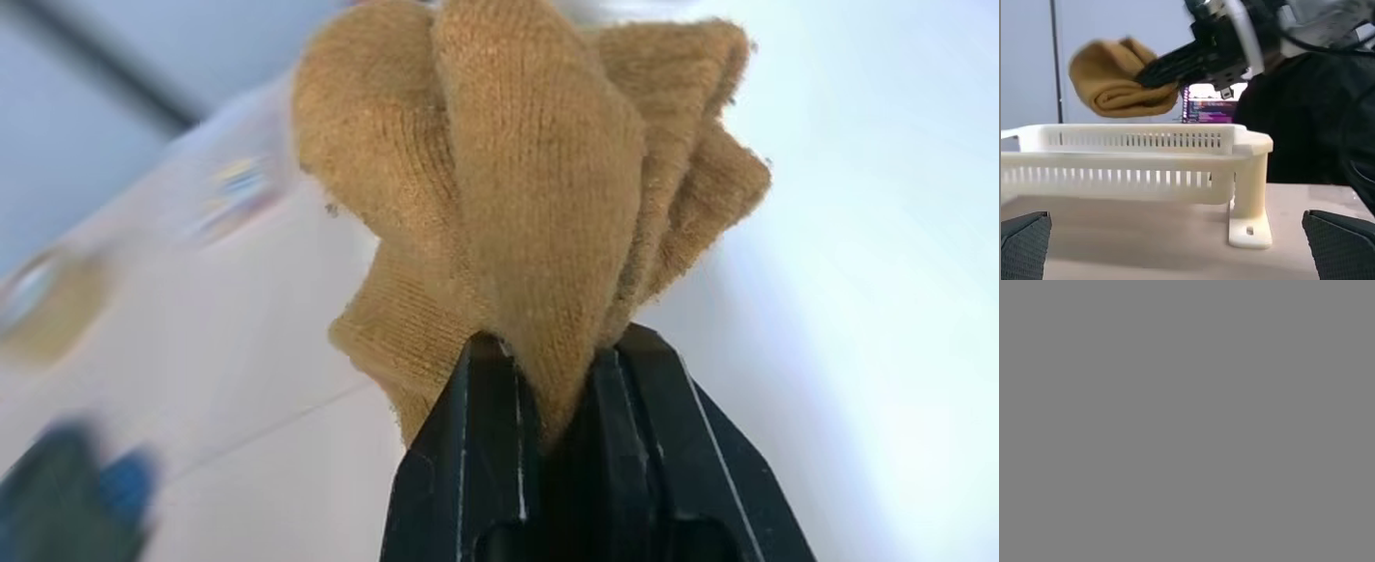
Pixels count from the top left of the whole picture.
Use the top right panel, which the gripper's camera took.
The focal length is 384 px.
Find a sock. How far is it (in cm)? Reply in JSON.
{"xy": [1118, 78], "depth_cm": 35.0}
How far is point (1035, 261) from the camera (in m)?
0.091
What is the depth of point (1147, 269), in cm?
35.4
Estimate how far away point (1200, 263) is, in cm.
36.0
